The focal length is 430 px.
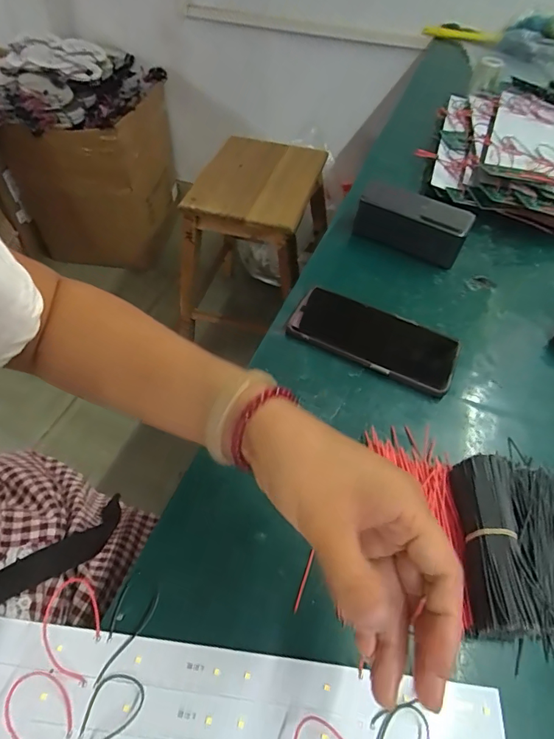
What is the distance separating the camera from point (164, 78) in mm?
1369

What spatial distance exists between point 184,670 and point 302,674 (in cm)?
7.2

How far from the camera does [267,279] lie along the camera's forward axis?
145.0cm

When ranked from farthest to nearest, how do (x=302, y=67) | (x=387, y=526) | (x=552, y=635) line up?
(x=302, y=67), (x=552, y=635), (x=387, y=526)

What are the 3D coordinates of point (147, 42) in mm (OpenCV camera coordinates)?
(-386, -976, 1292)

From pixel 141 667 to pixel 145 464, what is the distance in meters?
0.903

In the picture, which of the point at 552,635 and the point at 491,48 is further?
the point at 491,48

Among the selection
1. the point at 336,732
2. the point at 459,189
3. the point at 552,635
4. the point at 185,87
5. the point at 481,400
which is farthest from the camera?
the point at 185,87

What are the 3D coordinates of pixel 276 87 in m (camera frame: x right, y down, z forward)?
(-0.003, -0.776, 1.191)

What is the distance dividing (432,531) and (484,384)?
0.828 ft

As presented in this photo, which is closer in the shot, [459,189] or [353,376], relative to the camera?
[353,376]

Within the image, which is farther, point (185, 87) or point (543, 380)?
point (185, 87)

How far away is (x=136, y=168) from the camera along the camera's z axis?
132.1 centimetres

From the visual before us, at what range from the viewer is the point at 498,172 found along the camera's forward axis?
1.839 ft

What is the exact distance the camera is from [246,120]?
1332mm

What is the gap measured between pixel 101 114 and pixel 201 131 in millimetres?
359

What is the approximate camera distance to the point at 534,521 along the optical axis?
1.045 feet

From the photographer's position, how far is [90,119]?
118.6 centimetres

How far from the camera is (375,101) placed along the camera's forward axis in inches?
42.56

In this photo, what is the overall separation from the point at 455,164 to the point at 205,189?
55.5cm

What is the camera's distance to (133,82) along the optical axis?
1346 millimetres

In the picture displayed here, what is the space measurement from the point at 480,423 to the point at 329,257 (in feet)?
0.864

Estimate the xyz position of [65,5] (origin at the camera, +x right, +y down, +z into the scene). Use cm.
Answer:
(-66.0, -113.5, 135.2)
